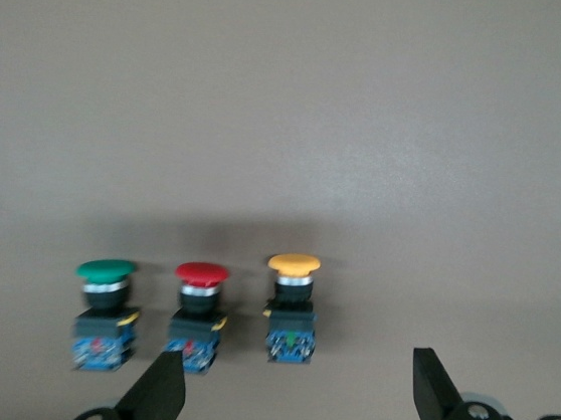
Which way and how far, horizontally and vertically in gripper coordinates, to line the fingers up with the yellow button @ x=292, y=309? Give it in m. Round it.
It's 0.01 m to the left and 0.03 m down in the gripper's frame.
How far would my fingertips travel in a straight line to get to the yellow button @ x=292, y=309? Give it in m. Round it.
Estimated at 0.13 m.
